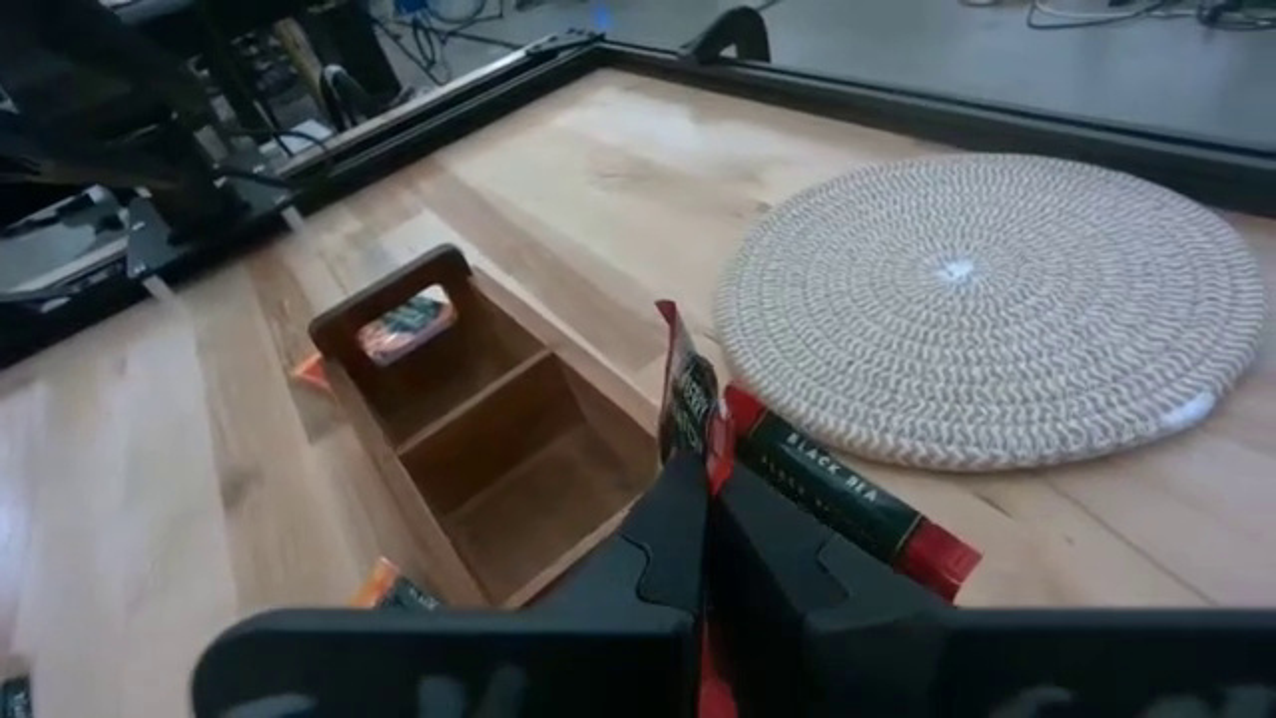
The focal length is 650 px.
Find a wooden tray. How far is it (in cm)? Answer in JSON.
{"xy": [511, 449], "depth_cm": 23.7}
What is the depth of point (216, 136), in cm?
51.5
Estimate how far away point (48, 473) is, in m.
0.340
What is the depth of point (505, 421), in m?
0.228
